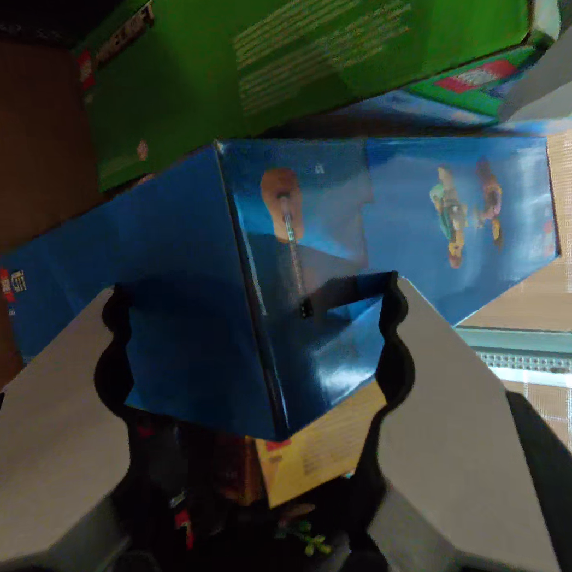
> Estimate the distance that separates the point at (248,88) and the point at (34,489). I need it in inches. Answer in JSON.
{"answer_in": 6.6}
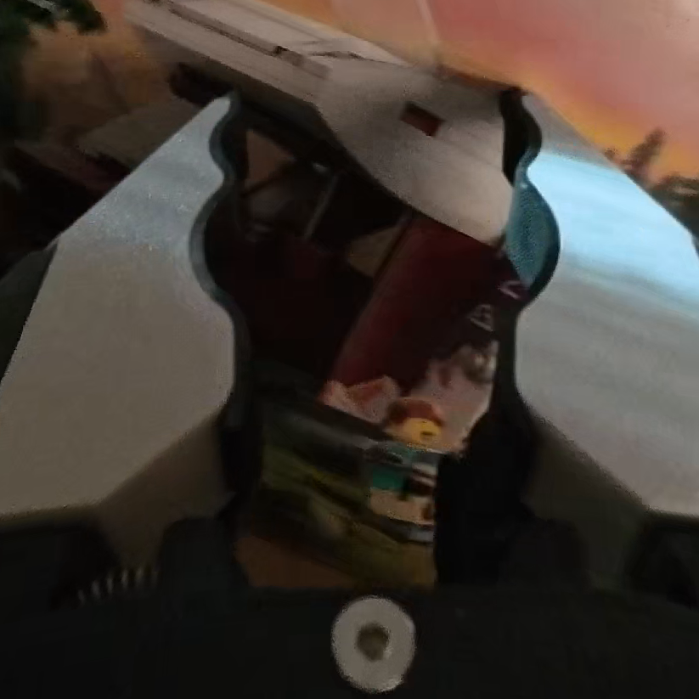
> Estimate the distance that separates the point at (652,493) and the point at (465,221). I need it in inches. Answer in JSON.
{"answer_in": 3.8}
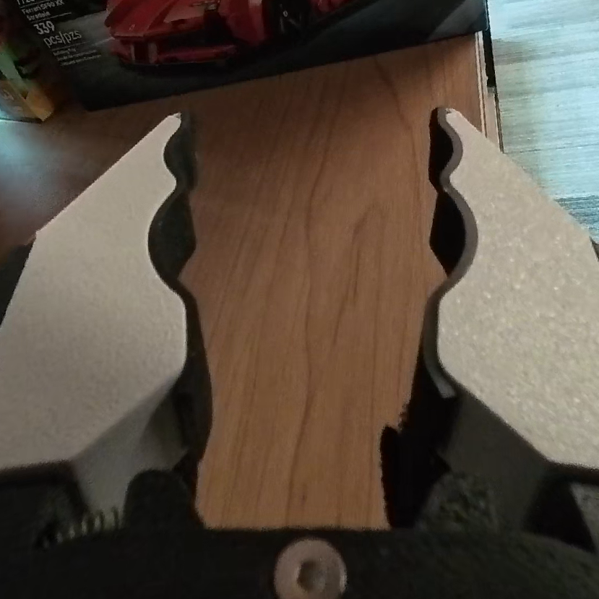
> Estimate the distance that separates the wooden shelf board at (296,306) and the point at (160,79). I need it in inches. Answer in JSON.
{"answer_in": 7.7}
